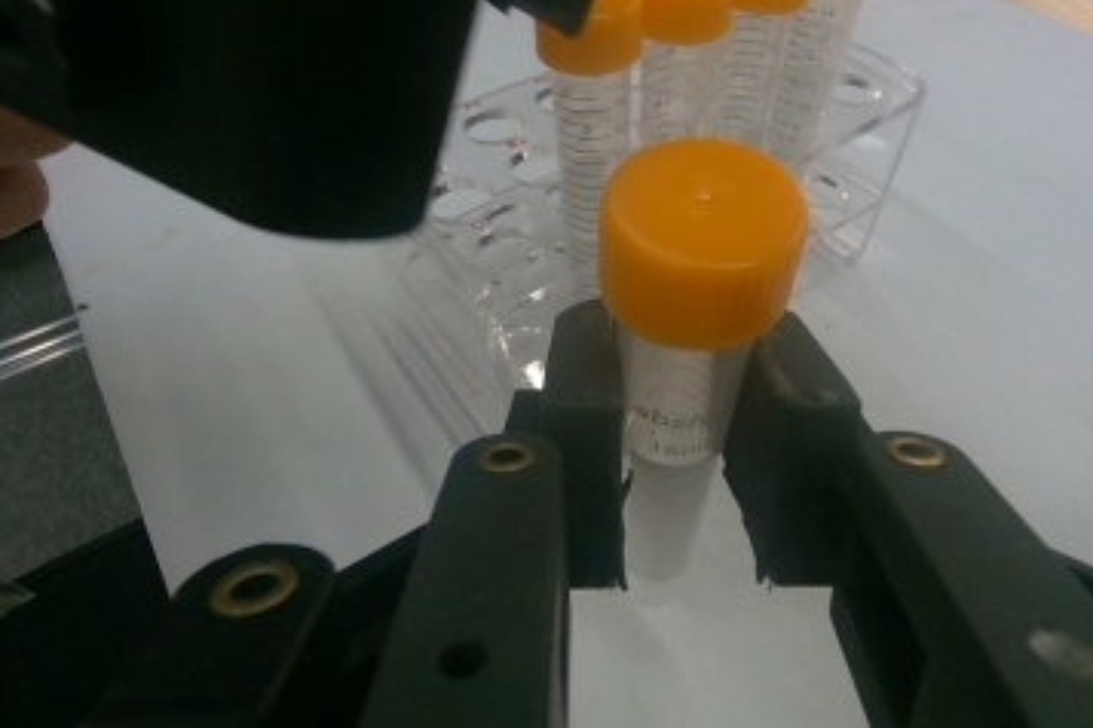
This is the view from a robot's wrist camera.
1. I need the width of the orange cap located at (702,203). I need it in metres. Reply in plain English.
I'd say 0.017 m.
